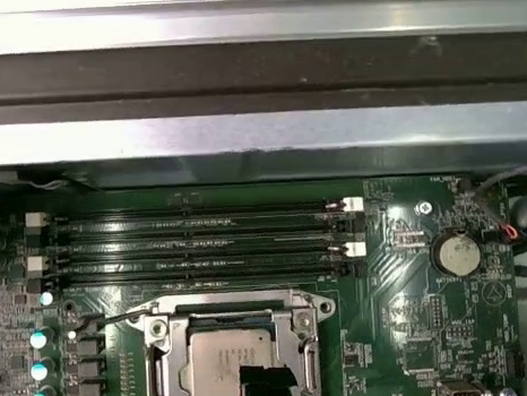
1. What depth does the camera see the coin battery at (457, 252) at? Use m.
0.216
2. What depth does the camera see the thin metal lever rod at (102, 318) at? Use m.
0.218
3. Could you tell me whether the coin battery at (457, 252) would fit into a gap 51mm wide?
Yep.
